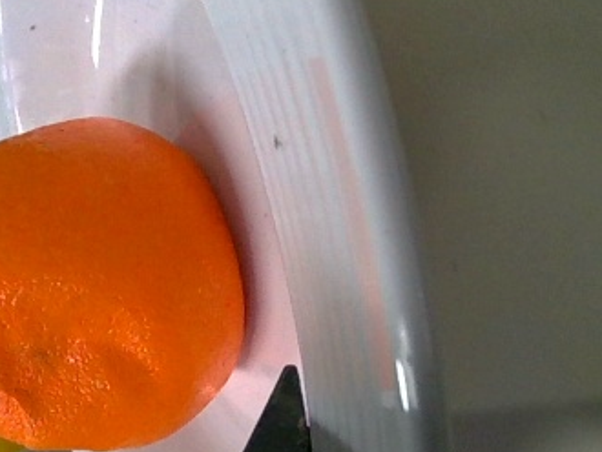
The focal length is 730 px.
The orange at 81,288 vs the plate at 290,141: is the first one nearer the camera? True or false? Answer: false
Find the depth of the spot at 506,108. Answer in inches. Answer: 4.7
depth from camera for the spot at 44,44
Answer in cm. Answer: 17.9
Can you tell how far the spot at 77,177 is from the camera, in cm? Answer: 13.1
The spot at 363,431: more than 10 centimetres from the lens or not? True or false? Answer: false
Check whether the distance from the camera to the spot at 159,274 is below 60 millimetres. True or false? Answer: false
